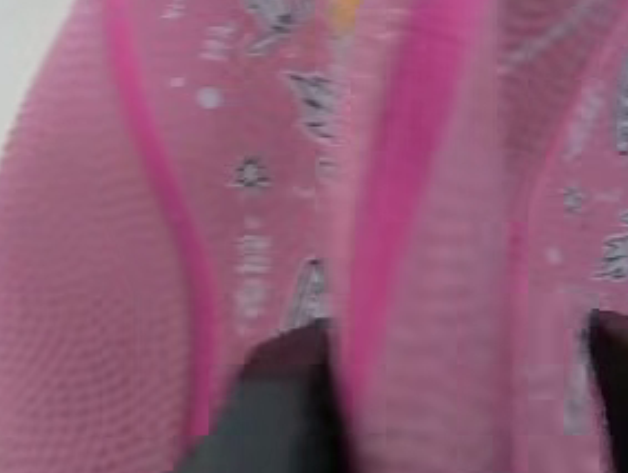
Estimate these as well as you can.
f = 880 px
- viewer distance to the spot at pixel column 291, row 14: 12 cm
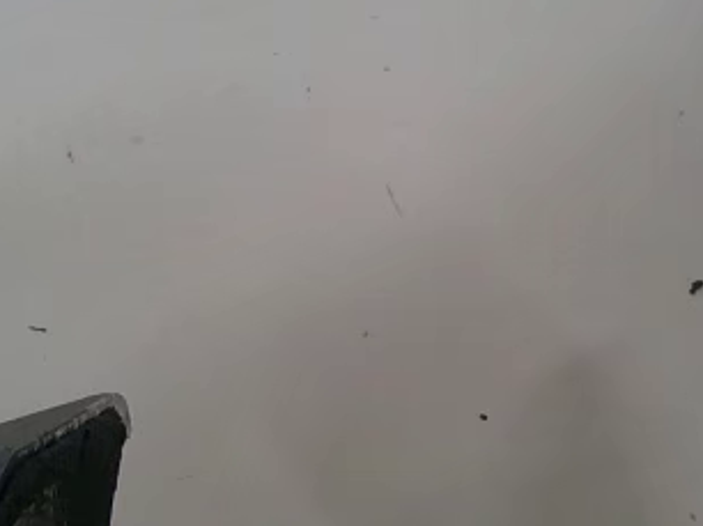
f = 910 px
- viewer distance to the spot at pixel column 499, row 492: 13 cm
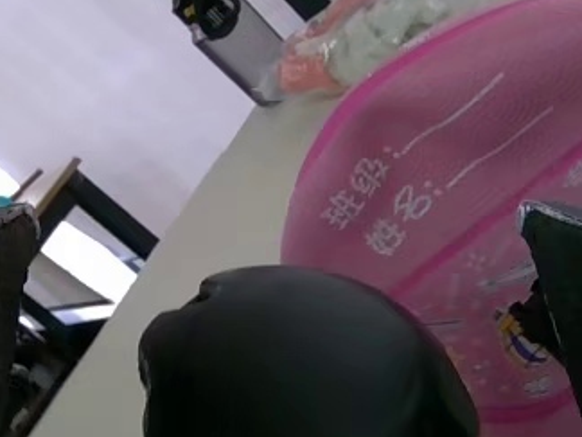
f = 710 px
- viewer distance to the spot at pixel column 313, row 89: 73 cm
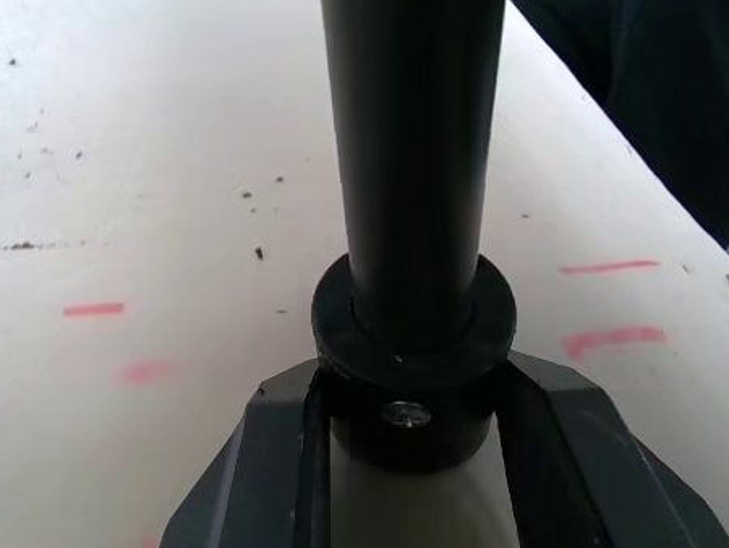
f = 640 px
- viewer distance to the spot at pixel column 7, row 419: 10 cm
